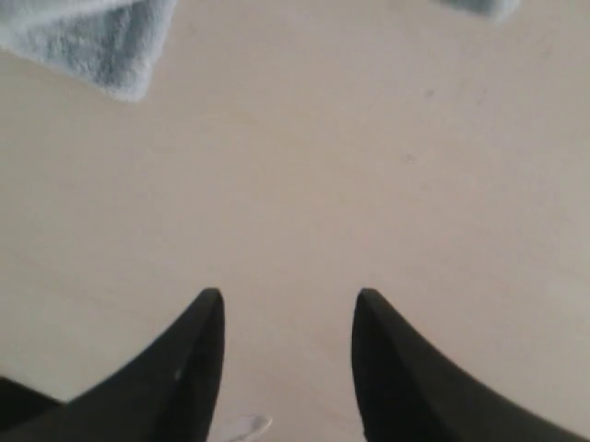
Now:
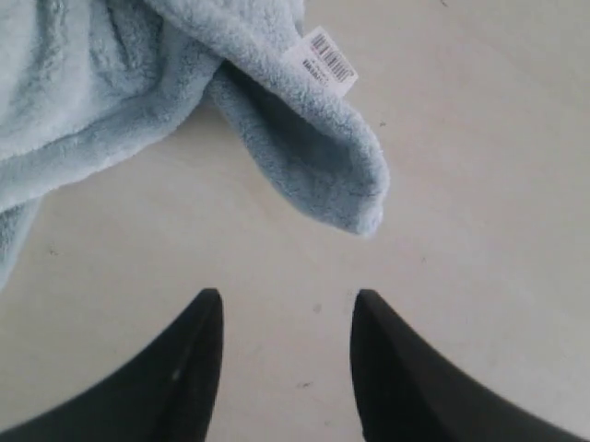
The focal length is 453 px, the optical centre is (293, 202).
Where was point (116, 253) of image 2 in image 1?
[240, 54]
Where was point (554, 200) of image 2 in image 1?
out of view
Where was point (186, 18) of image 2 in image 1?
out of view
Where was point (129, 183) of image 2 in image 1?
out of view
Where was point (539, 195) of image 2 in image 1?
out of view
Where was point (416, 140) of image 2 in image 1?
out of view
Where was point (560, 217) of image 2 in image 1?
out of view
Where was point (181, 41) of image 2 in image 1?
out of view
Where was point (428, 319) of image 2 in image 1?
[525, 132]
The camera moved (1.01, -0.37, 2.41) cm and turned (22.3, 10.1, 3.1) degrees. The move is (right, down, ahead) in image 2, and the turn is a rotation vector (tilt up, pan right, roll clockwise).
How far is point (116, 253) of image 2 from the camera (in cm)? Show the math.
Same point in image 1: (240, 54)
Lens distortion: small
Without the rotation = (240, 54) rotated by (-22.3, -10.1, -3.1) degrees = (157, 239)
Shift in x = 157 - 116 = 41 px
Pixels from centre = 157 - 293 = -136 px
Depth = (focal length * move right - pixels from centre * move ahead) / shift = (453 * 1.01 - (-136) * 2.41) / 41 = (457.53 - (-327.76)) / 41 = 785.29 / 41 = 19.2 cm
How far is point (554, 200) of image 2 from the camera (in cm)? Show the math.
Same point in image 1: out of view, so can't triangulate
Estimated depth ~ 24.3 cm
